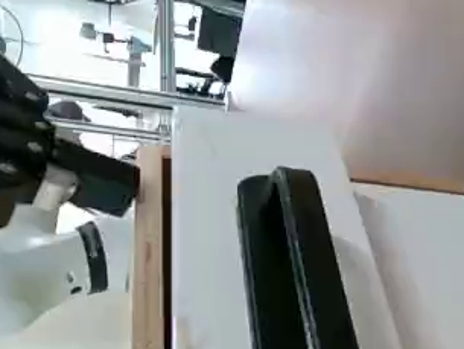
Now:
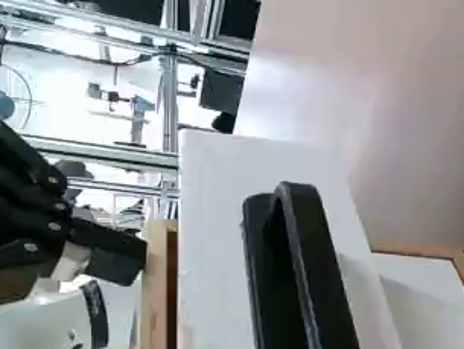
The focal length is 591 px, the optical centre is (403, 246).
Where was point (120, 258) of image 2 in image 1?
[111, 185]
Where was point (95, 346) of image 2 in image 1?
[94, 289]
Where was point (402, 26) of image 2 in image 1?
out of view
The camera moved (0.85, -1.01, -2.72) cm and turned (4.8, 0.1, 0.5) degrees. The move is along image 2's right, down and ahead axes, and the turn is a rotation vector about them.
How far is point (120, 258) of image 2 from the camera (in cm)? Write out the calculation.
In image 1: (111, 185)
Lens distortion: small
With the camera's turn undone = (111, 185) rotated by (-4.8, -0.1, -0.5) degrees = (111, 237)
Parallax in y = 237 - 258 = -21 px
Pixels from centre = 237 - 246 = -9 px
Depth = (focal length × move down - pixels from centre × move ahead) / parallax = (591 × (-1.01) - (-9) × (-2.72)) / (-21) = (-596.91 - 24.48) / (-21) = -621.39 / (-21) = 29.6 cm
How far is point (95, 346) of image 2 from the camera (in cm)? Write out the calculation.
In image 1: (94, 289)
Lens distortion: small
With the camera's turn undone = (94, 289) rotated by (-4.8, -0.1, -0.5) degrees = (90, 342)
Parallax in x = 90 - 95 = -5 px, too small to triangulate
Depth by eye ≈ 75.6 cm
